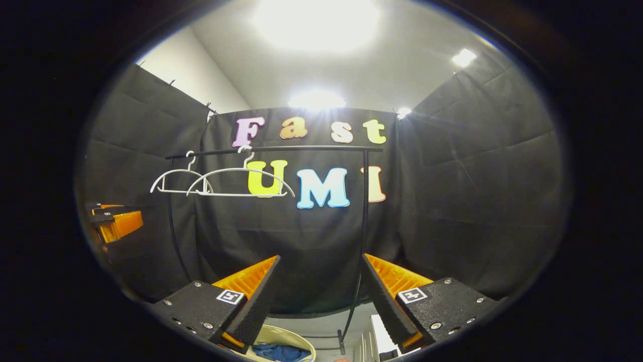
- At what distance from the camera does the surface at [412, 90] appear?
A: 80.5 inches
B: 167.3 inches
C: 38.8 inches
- A
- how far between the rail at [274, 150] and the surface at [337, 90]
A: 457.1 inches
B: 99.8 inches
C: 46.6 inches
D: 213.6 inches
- B
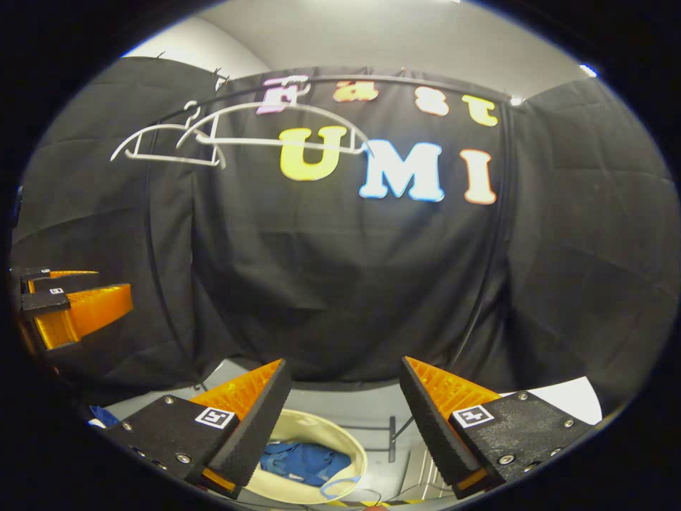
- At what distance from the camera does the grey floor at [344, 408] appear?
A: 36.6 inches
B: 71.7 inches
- A
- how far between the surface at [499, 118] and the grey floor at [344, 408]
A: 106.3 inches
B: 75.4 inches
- B
